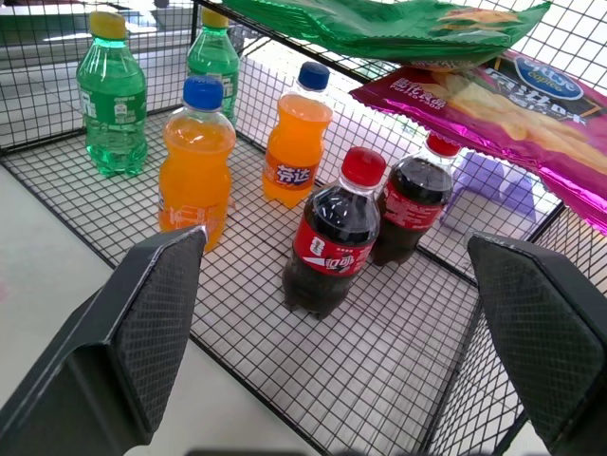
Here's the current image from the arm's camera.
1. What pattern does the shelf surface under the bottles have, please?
A black wire grid
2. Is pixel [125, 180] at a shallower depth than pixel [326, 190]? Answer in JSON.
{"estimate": false}
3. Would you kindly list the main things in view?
There are green bottles, bottles of orange drink, bottles of dark cola, green and purple snack bags, a wire mesh rack and two black gripper fingers.
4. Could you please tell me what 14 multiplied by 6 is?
14 multiplied by 6 is 84.
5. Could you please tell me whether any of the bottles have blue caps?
Yes, the bottles of orange drink have blue caps.
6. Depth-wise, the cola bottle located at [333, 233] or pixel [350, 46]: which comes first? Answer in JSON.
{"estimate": "pixel [350, 46]"}
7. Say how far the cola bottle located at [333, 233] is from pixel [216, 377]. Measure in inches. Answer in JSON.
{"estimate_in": 5.5}
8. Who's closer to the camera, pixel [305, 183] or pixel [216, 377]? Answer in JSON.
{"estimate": "pixel [216, 377]"}
